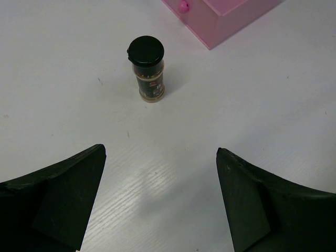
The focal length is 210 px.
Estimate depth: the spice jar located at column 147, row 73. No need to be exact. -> approximately 0.24 metres
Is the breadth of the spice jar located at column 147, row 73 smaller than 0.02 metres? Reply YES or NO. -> NO
